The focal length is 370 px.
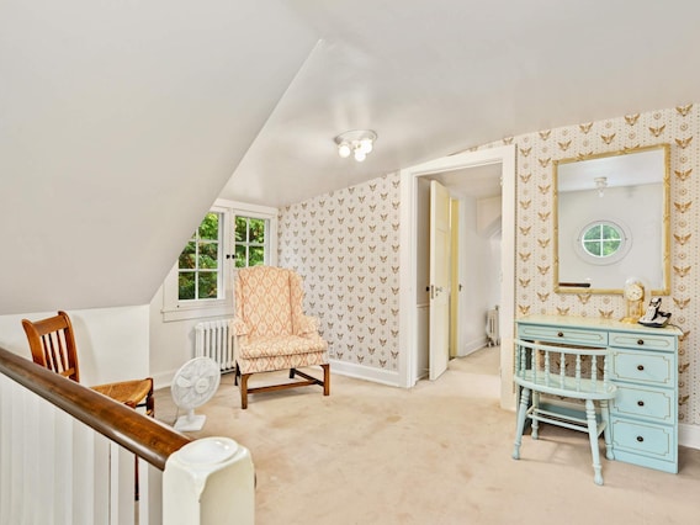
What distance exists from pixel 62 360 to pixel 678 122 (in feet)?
12.7

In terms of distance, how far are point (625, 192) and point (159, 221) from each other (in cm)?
308

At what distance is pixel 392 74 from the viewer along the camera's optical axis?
2019 millimetres

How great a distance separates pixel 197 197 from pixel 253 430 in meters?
1.59

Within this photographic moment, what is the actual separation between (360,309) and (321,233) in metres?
0.97

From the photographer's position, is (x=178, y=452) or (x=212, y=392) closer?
(x=178, y=452)

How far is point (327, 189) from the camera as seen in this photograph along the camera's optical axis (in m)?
4.00

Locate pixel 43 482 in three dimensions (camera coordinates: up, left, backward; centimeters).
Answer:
(-58, 80, -97)

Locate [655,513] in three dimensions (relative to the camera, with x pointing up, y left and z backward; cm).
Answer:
(-115, -140, -173)

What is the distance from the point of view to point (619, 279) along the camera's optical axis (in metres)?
2.64

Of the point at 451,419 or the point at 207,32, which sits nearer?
the point at 207,32

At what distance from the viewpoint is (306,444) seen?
93.1 inches

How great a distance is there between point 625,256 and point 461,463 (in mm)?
1805

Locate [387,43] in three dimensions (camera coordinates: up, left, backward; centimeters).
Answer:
(104, -18, -177)

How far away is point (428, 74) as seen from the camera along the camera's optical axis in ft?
6.67

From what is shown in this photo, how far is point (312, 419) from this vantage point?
2.75 m

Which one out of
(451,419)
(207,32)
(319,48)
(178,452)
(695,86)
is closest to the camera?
(178,452)

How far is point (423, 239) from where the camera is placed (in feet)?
12.9

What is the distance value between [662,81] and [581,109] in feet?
1.44

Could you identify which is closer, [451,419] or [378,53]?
[378,53]

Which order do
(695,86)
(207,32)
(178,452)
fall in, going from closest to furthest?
(178,452), (207,32), (695,86)

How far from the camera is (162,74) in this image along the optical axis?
59.5 inches

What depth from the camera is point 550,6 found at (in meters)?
1.53
